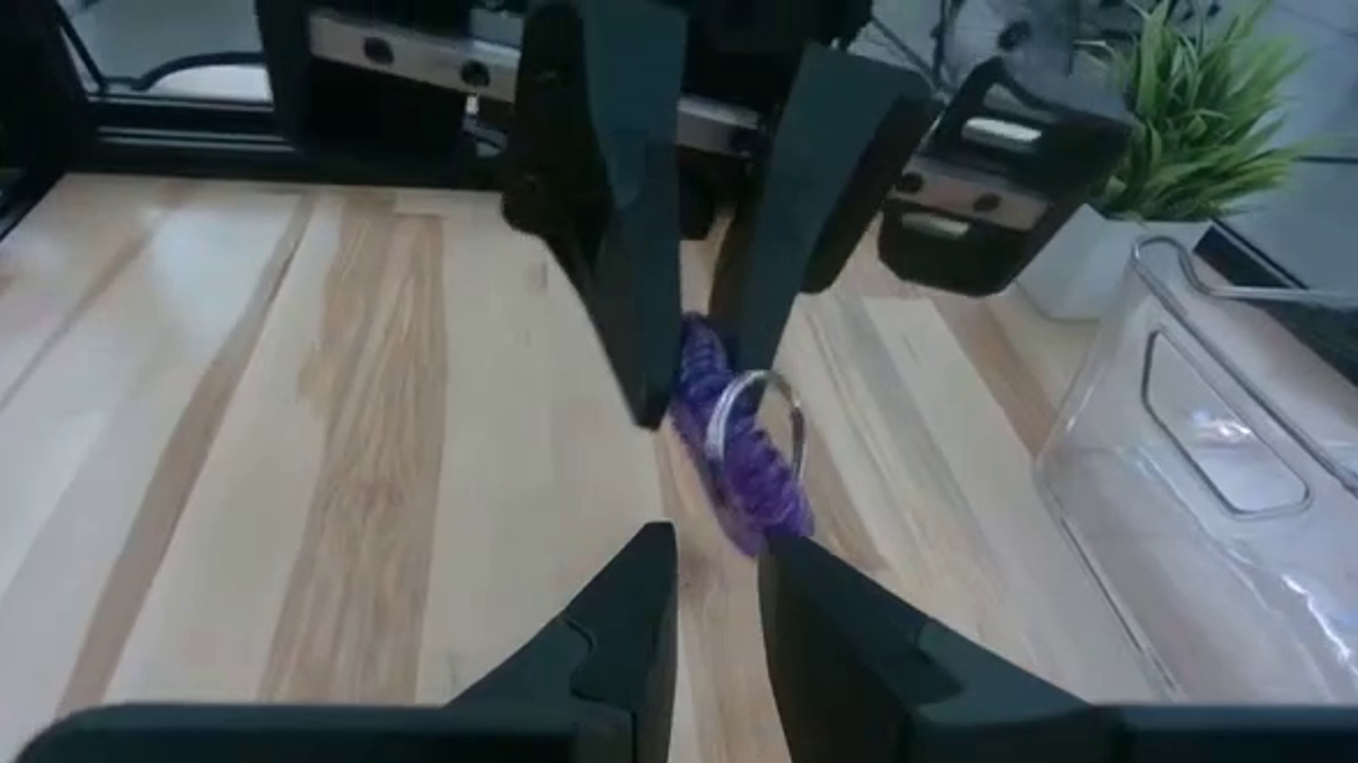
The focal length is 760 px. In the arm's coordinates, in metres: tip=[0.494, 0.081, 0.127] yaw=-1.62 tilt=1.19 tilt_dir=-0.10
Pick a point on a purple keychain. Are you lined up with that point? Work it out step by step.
Purple keychain: at (753, 482)
Spot straight below the gripper: below the image
Error right in the image ≈ 0.005 m
Error up in the image ≈ 0.007 m
Image right, in the arm's axes = (cos(yaw), sin(yaw)) = (cos(-1.62), sin(-1.62)) = (-0.049, -0.999)
Image up, in the arm's axes = (-sin(yaw), cos(yaw)) = (0.999, -0.049)
Move = error right × image right + error up × image up = 0.005 × (-0.049, -0.999) + 0.007 × (0.999, -0.049) = (0.007, -0.005) m
Goal = tip + move = (0.494, 0.081) + (0.007, -0.005) = (0.501, 0.076) m
Distance to move = √(0.007² + (-0.005)²) = 0.009 m
Lined up (within 0.02 m)? 0.009 < 0.02, so yes
